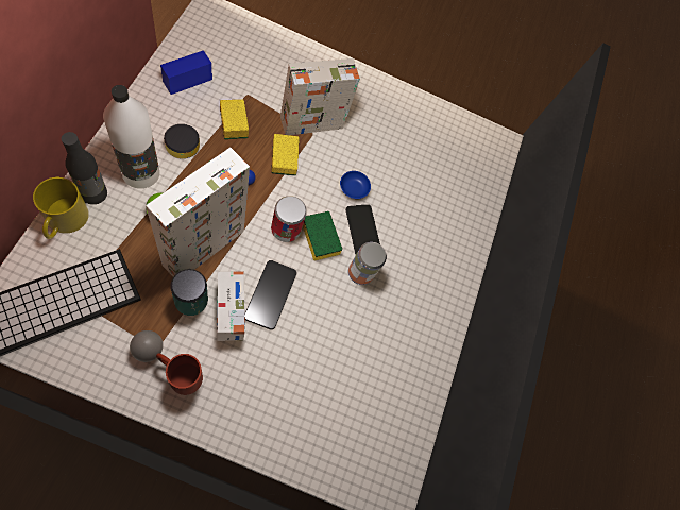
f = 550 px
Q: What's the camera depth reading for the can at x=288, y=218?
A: 125 centimetres.
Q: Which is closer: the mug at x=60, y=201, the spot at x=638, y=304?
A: The mug at x=60, y=201.
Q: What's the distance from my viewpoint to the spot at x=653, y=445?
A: 208 centimetres.
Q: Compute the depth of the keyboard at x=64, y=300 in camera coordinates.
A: 118 centimetres.
